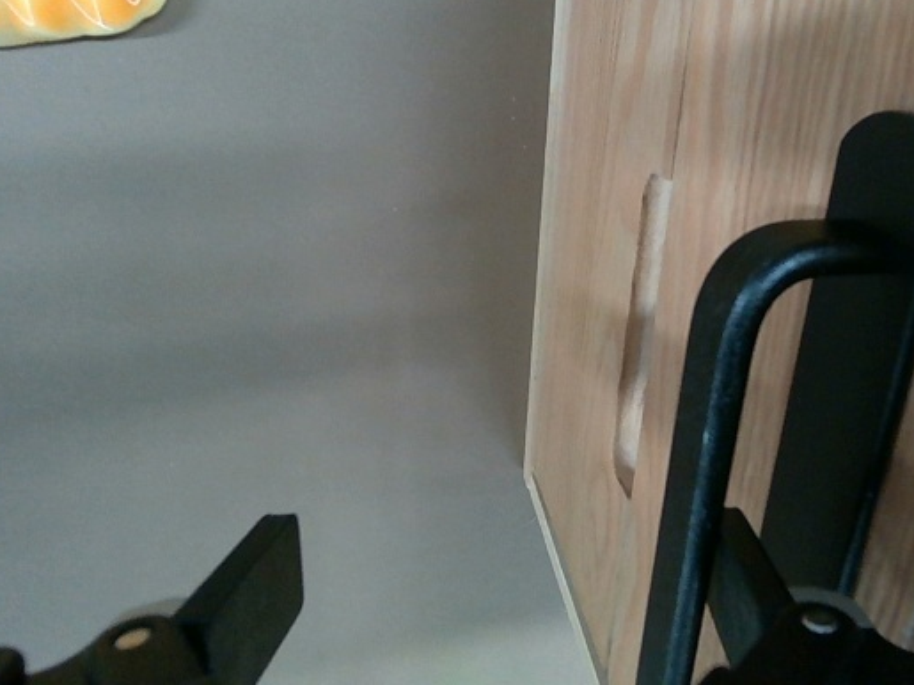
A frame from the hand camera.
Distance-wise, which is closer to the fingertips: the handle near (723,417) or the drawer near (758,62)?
The handle
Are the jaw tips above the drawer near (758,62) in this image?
No
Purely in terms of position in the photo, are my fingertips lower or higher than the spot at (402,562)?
Higher
